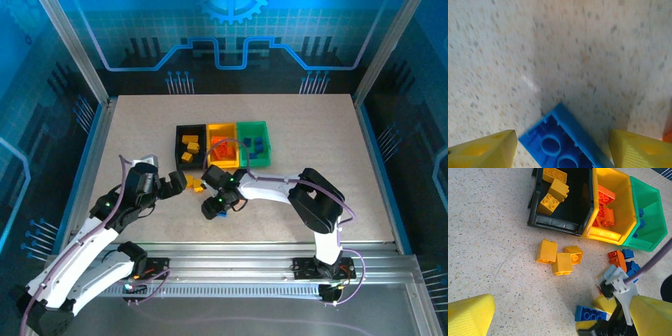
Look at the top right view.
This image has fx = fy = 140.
gap between jaw tips and the blue lego near (561, 143)? No need to be exact.
9mm
